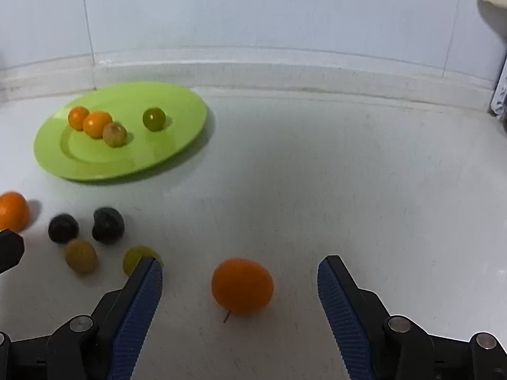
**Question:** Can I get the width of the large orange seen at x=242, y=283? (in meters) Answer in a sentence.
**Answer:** Side to side, the width of the large orange seen at x=242, y=283 is about 0.039 meters.

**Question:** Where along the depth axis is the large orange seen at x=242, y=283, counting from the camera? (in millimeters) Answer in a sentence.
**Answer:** The distance from the camera to the large orange seen at x=242, y=283 is 184 millimeters.

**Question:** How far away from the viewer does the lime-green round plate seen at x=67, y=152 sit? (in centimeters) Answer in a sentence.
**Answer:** Measured from the camera, the lime-green round plate seen at x=67, y=152 is 33.1 centimeters away.

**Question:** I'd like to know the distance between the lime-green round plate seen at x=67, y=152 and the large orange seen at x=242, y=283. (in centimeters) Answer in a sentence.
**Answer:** From the lime-green round plate seen at x=67, y=152 to the large orange seen at x=242, y=283 it is 26.5 centimeters.

